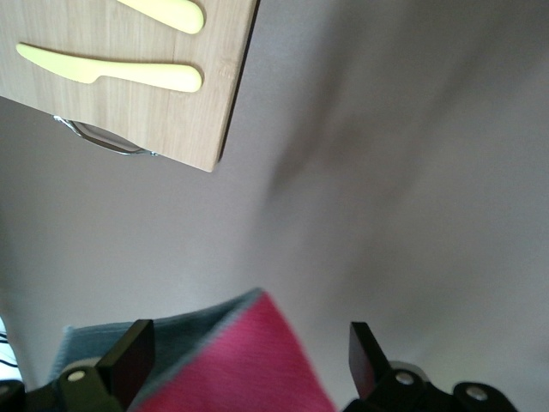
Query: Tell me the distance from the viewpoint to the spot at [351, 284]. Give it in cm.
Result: 41.3 cm.
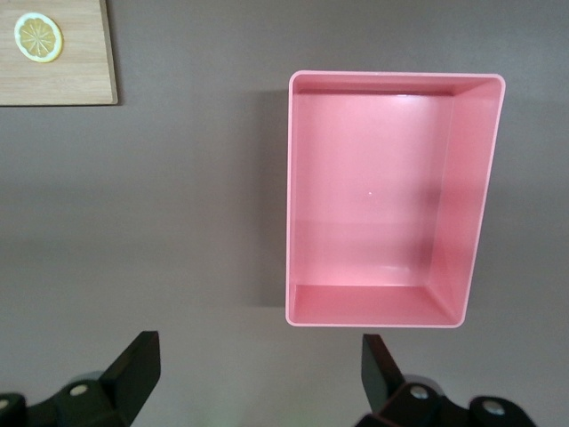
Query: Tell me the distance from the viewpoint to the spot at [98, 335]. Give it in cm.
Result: 58.6 cm.
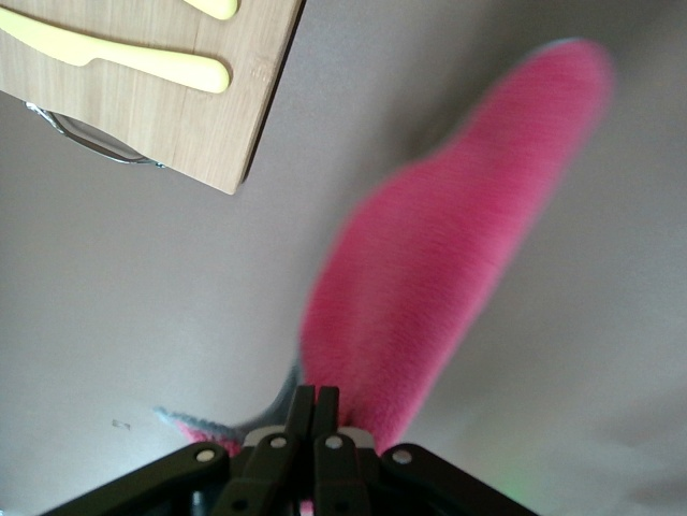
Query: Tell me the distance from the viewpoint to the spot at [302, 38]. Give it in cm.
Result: 27.4 cm.
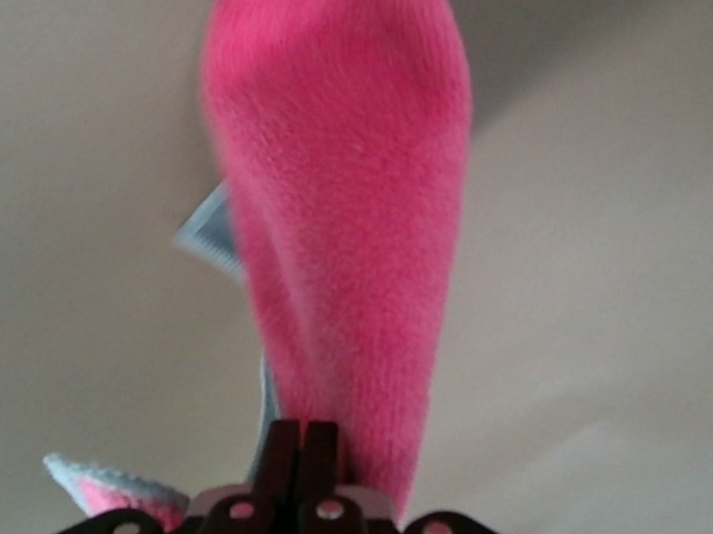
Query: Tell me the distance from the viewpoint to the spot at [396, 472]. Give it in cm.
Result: 15.4 cm.
